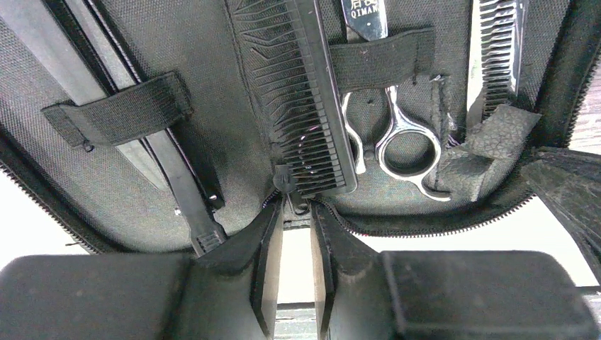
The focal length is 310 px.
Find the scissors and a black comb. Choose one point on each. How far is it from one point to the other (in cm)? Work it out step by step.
Scissors: pixel (372, 15), depth ≈ 9.1 cm
Black comb: pixel (293, 81), depth ≈ 10.4 cm
Gap in the image plane ≈ 2.9 cm
Depth gap = 10.4 − 9.1 = 1.3 cm
Total distance = √(gap in the image plane² + depth gap²) = √(2.9² + 1.3²) = 3.2 cm
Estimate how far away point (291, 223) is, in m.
0.160
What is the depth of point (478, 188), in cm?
12.5
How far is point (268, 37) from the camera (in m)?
0.096
